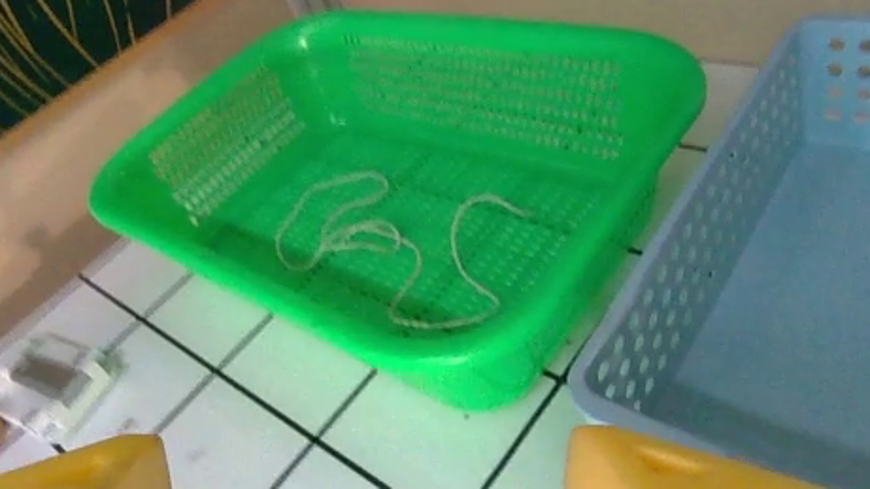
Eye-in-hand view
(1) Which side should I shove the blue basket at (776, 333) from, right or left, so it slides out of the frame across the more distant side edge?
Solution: right
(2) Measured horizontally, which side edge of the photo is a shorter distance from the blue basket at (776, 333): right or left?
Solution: right
